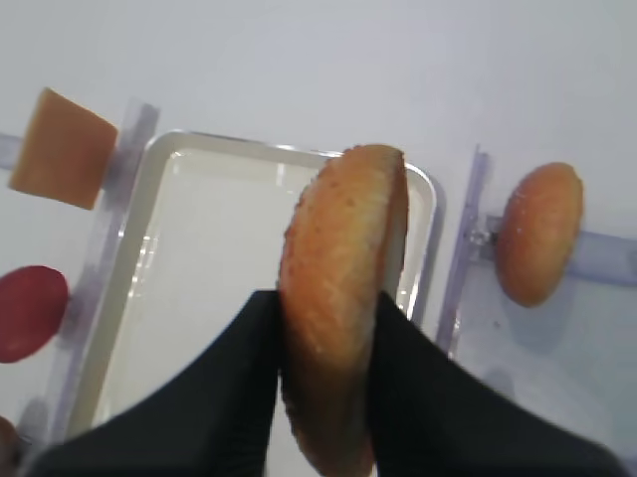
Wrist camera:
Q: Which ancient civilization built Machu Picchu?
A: Machu Picchu was built by the Inca.
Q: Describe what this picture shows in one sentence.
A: A long golden-brown item that looks like bread is in front of dark gripper fingers above a pale tray, with a tan block, a red rounded object and a smaller orange-brown object around it.
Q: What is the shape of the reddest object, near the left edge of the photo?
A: It has a rounded, oval shape.
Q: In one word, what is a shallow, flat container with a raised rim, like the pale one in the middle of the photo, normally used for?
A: Holding
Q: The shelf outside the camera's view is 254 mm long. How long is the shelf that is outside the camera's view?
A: The shelf is 254 mm long.
Q: The white tray at pixel (150, 169) closer than point (441, 375)? Return JSON.
A: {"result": false}
